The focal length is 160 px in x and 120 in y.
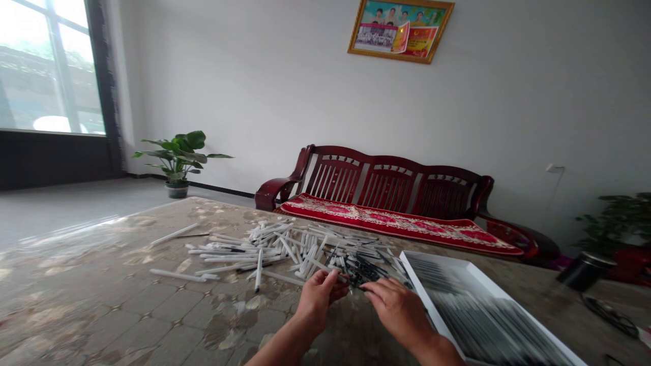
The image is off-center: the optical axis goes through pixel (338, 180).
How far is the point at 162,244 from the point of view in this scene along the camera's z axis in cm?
44.2

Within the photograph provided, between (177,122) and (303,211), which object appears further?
(177,122)

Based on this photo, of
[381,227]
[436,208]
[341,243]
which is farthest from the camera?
[436,208]

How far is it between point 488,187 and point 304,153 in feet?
5.64

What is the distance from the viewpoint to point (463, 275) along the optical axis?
51.0 cm

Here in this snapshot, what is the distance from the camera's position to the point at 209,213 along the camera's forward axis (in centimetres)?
63.2

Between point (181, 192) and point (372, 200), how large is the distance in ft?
6.11

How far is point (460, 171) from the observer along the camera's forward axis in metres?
1.49

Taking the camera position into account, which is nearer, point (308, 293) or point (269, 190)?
point (308, 293)

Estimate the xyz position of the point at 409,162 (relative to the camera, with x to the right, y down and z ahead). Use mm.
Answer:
(674, -225, 1513)

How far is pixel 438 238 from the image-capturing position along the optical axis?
1.00m

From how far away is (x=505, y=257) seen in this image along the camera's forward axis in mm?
959

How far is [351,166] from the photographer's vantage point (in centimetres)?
148.0

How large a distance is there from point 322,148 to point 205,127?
1.22 metres

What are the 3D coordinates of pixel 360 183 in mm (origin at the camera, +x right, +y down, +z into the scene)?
(212, 38, 1481)

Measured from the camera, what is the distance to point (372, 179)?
1493mm

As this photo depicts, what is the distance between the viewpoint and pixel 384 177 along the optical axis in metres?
1.48

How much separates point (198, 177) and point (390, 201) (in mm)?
1881

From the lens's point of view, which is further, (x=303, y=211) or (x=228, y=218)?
(x=303, y=211)

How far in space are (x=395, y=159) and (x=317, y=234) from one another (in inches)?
47.81

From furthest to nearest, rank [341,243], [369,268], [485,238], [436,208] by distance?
[436,208]
[485,238]
[341,243]
[369,268]

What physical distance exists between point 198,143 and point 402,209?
2060mm

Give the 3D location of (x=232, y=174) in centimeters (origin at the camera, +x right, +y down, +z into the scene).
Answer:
(-112.6, -8.3, 170.4)
